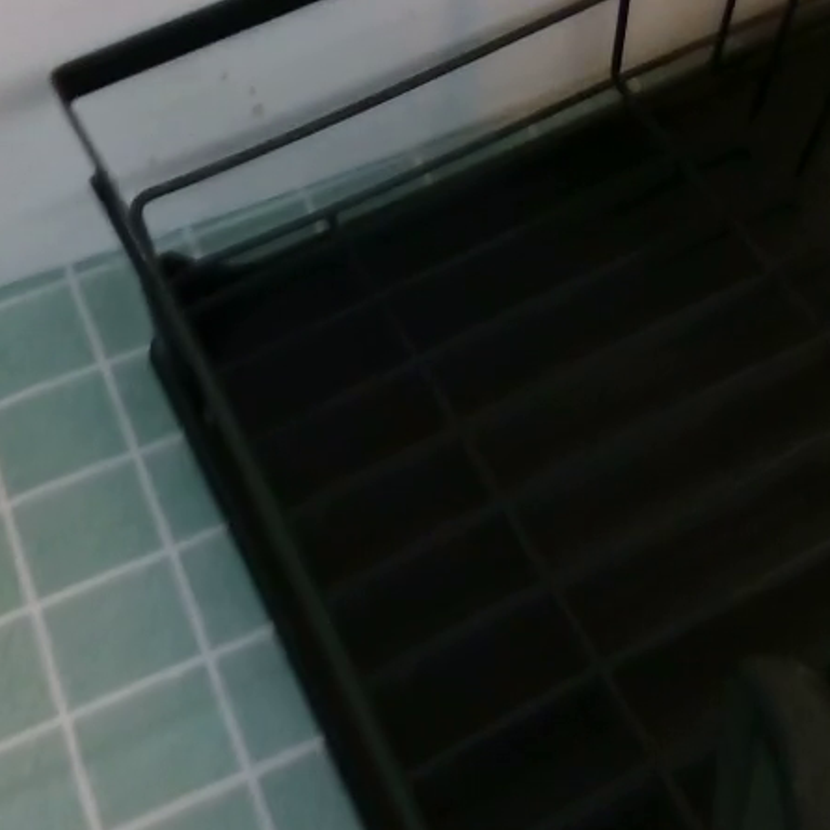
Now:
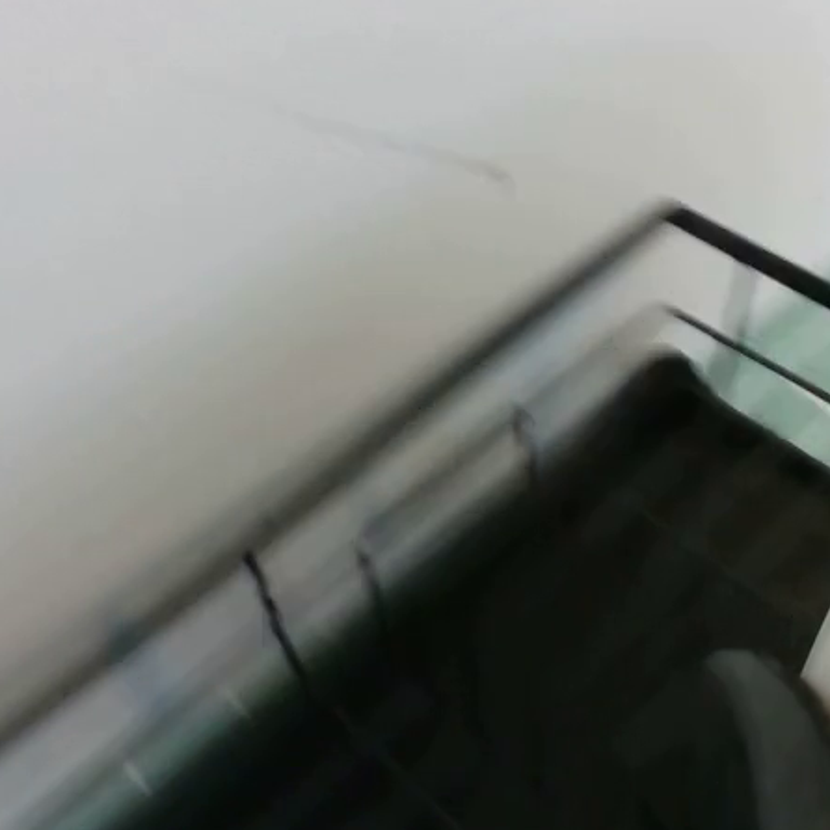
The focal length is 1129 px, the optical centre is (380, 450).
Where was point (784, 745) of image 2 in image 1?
on the gripper
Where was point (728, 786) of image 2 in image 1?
on the gripper
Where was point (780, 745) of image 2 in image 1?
on the gripper
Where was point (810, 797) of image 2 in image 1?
on the gripper
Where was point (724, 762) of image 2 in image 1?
on the gripper
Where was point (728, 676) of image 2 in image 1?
on the gripper
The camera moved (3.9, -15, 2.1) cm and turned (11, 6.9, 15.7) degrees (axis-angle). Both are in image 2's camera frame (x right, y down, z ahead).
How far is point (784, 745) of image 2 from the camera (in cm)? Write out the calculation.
In image 1: it moves with the camera, so can't triangulate
Depth ≈ 9.3 cm
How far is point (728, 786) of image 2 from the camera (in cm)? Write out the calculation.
In image 1: it moves with the camera, so can't triangulate
Depth ≈ 10.5 cm
